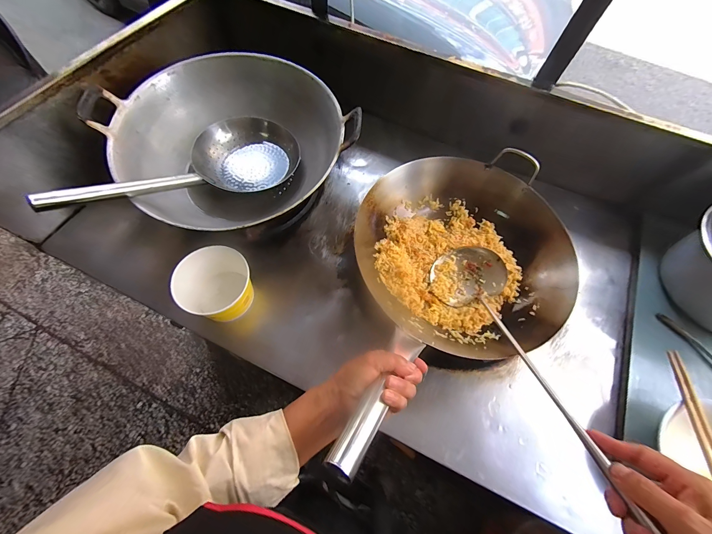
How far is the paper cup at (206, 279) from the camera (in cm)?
51.2
